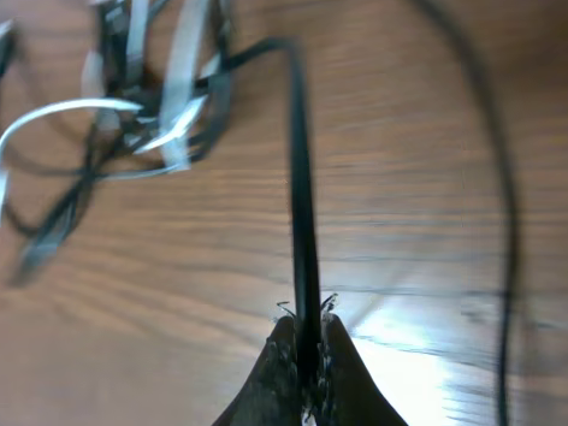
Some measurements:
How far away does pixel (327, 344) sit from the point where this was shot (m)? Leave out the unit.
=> 0.076
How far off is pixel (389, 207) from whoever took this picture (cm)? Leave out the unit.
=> 19.3
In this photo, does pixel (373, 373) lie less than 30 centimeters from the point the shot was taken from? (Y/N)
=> Y
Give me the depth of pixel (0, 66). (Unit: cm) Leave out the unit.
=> 31.3
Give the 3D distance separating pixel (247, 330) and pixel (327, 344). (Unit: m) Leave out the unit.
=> 0.175
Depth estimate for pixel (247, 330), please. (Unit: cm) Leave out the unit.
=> 24.1
